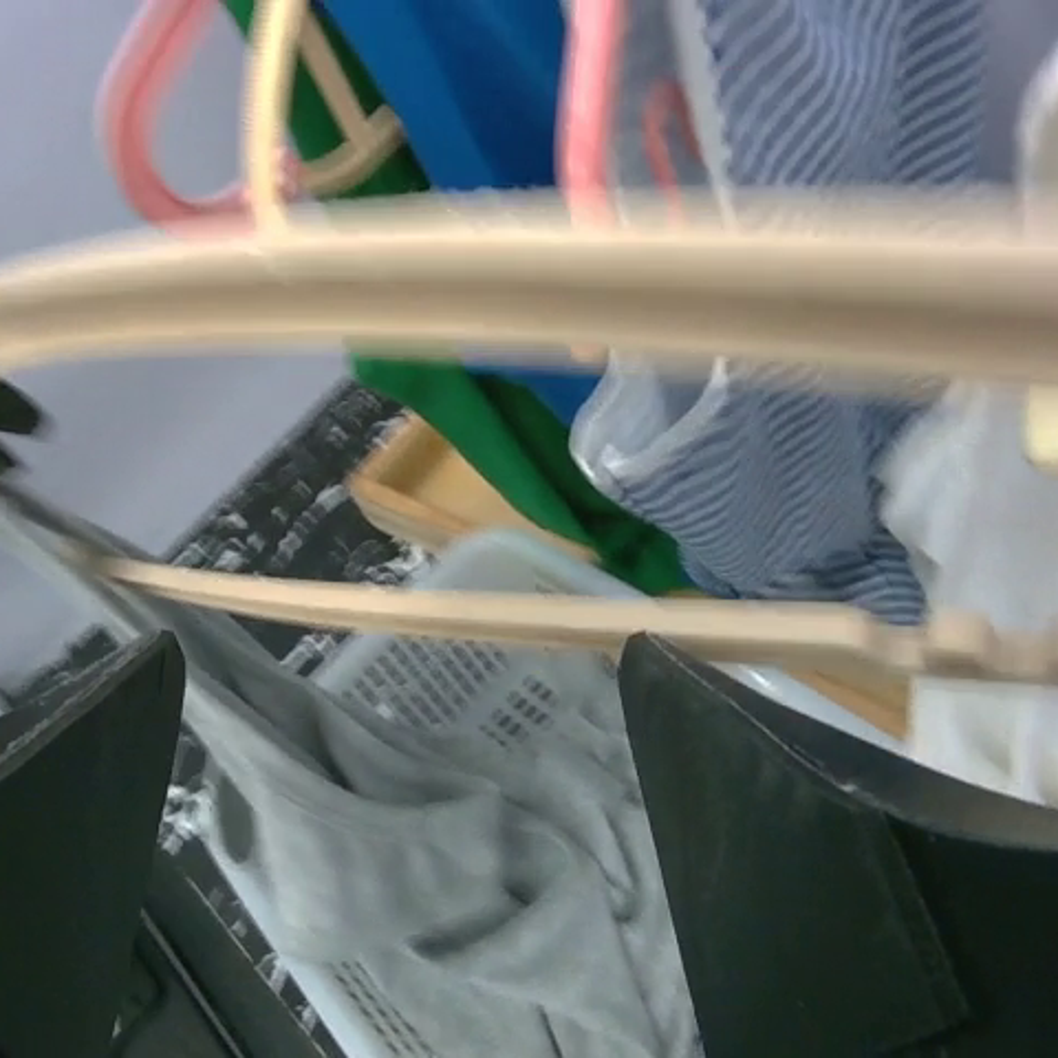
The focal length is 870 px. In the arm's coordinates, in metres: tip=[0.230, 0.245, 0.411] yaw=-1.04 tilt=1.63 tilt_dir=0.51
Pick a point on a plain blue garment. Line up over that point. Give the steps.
Plain blue garment: at (466, 71)
Where the gripper would land: below the picture
Error right in the picture ≈ 0.029 m
Error up in the picture ≈ 0.257 m
Picture right, in the arm's axes = (cos(yaw), sin(yaw)) = (cos(-1.04), sin(-1.04)) = (0.506, -0.862)
Picture up, in the arm's axes = (-sin(yaw), cos(yaw)) = (0.862, 0.506)
Move = error right * picture right + error up * picture up = 0.029 * (0.506, -0.862) + 0.257 * (0.862, 0.506) = (0.236, 0.105) m
New position = tip + move = (0.230, 0.245) + (0.236, 0.105) = (0.466, 0.350) m
Distance to move = sqrt(0.236^2 + 0.105^2) = 0.258 m
Already lined up (within 0.02 m)? 0.258 >= 0.02, so no
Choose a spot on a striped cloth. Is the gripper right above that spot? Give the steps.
Striped cloth: at (814, 93)
Where the gripper would land: below the picture
Error right in the picture ≈ 0.128 m
Error up in the picture ≈ 0.187 m
Picture right, in the arm's axes = (cos(yaw), sin(yaw)) = (cos(-1.04), sin(-1.04)) = (0.506, -0.862)
Picture up, in the arm's axes = (-sin(yaw), cos(yaw)) = (0.862, 0.506)
Move = error right * picture right + error up * picture up = 0.128 * (0.506, -0.862) + 0.187 * (0.862, 0.506) = (0.226, -0.016) m
New position = tip + move = (0.230, 0.245) + (0.226, -0.016) = (0.456, 0.229) m
Distance to move = sqrt(0.226^2 + (-0.016)^2) = 0.227 m
Lined up (within 0.02 m)? 0.227 >= 0.02, so no
